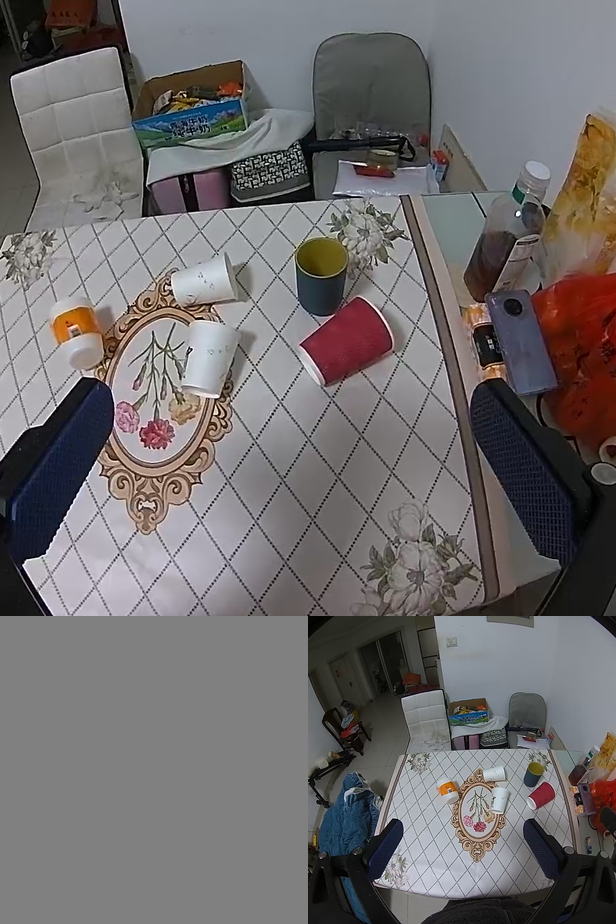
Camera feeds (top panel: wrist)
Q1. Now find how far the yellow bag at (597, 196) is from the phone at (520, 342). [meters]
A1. around 0.255 meters

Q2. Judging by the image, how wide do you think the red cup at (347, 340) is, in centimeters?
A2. around 8.4 centimeters

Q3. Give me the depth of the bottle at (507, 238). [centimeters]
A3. around 57.1 centimeters

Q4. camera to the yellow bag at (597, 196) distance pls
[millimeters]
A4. around 533 millimeters

